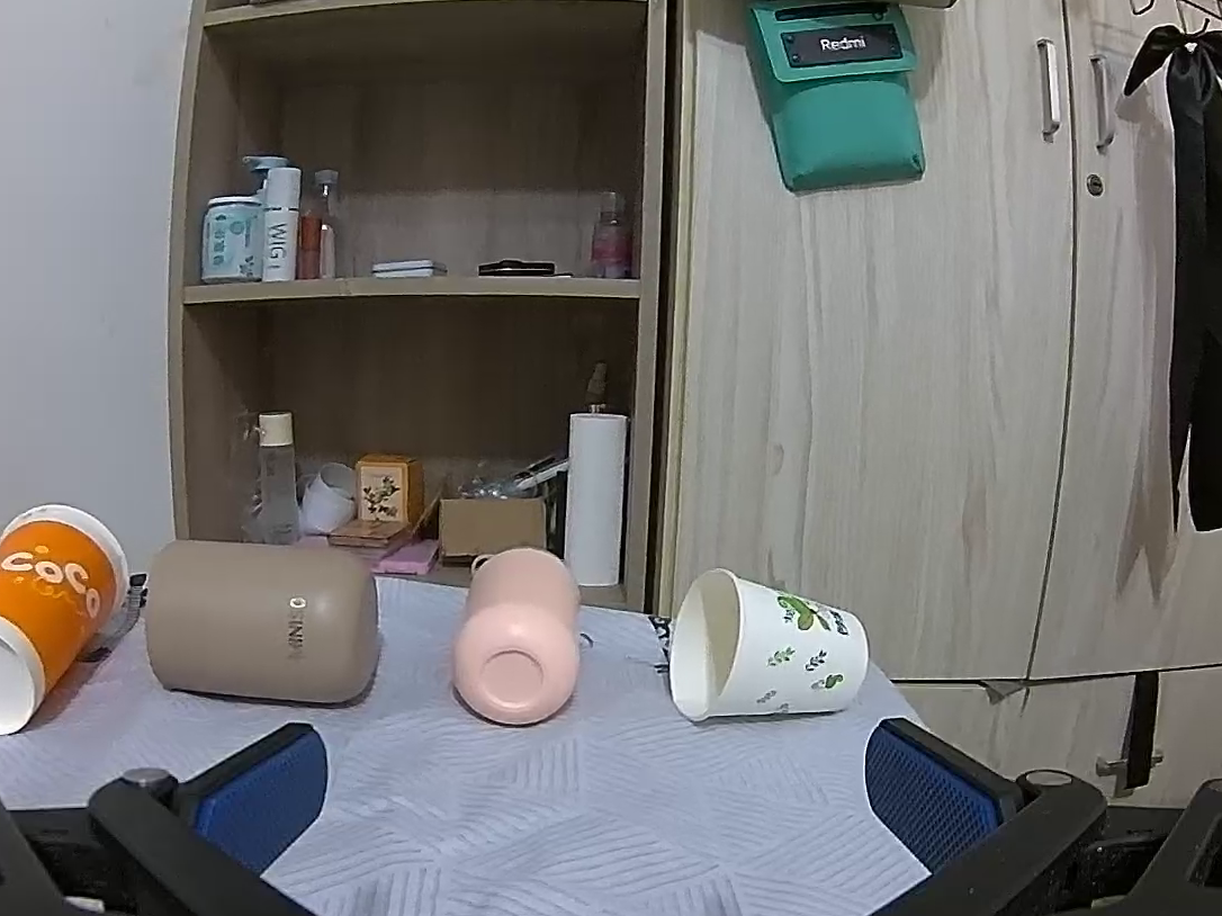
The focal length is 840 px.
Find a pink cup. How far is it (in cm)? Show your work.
Pixel: (518, 637)
Edge pixels: (457, 634), (576, 638)
Span in pixels = √((576 - 457)² + (638 - 634)²) = 119 px
Real span ≈ 5.3 cm
Depth = focal length × real span / span in pixels = 840 × 5.3 / 119 = 37.4 cm
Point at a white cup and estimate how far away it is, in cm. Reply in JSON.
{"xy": [748, 647], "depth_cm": 35.7}
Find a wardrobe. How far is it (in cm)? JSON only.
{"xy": [917, 383], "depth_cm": 69.9}
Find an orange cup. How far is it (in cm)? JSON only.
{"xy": [48, 586], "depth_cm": 35.2}
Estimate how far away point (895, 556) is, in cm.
73.6
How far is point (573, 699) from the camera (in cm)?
40.6
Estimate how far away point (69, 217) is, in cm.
104.3
